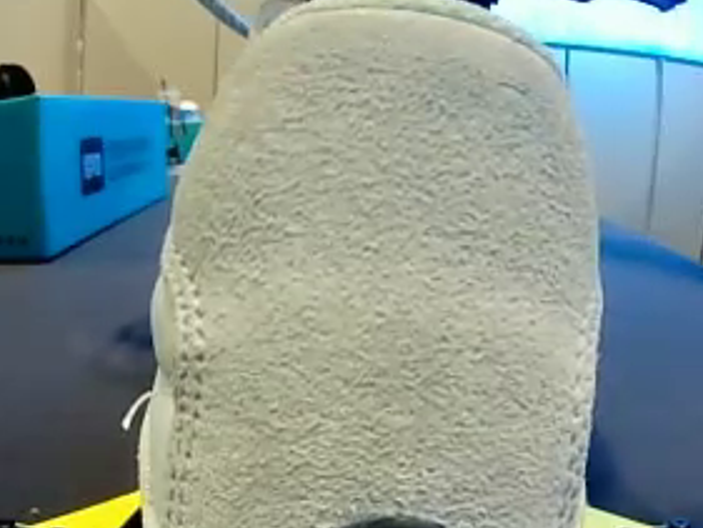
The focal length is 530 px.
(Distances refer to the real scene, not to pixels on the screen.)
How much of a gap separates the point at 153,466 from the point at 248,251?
40 millimetres

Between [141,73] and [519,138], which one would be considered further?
[141,73]

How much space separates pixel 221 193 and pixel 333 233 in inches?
0.76

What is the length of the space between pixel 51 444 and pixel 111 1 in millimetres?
2846

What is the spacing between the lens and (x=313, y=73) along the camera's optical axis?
0.081 m

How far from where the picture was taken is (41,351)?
0.779ft

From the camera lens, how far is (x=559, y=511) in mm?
76

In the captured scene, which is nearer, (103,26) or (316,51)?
(316,51)

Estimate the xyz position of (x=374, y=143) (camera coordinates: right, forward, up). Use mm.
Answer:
(3, 80, 19)

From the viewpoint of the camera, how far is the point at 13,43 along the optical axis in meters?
2.035

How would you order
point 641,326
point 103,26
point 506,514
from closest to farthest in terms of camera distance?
point 506,514
point 641,326
point 103,26

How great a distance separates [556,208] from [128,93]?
2763mm

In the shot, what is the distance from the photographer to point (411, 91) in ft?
0.265

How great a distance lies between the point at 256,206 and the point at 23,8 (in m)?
2.841

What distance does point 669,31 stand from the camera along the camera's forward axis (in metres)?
1.328

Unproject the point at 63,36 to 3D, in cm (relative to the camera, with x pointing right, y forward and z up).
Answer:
(-150.5, 231.7, 122.8)

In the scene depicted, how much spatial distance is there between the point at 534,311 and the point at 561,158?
0.086ft

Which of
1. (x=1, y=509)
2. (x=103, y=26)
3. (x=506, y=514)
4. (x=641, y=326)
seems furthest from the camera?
(x=103, y=26)

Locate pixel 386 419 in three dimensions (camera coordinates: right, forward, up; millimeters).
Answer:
(5, 76, -23)

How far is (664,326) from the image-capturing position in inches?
12.09

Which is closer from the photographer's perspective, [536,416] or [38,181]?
[536,416]

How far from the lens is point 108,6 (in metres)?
2.339

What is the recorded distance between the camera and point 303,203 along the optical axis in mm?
81
